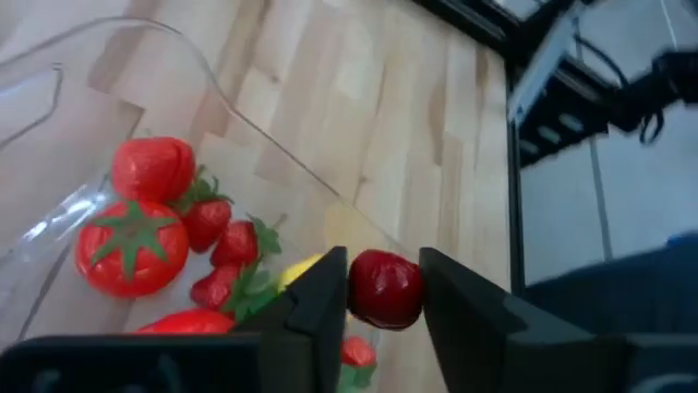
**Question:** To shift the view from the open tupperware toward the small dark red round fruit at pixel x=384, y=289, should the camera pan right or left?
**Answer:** right

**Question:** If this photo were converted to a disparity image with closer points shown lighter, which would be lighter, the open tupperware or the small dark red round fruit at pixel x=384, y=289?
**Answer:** the small dark red round fruit

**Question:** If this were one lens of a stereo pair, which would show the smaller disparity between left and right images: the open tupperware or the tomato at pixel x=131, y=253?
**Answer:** the open tupperware

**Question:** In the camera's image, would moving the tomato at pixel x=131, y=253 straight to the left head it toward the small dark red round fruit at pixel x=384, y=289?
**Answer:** no

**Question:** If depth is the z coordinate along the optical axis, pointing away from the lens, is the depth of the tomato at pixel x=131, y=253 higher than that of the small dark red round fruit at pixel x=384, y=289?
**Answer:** yes

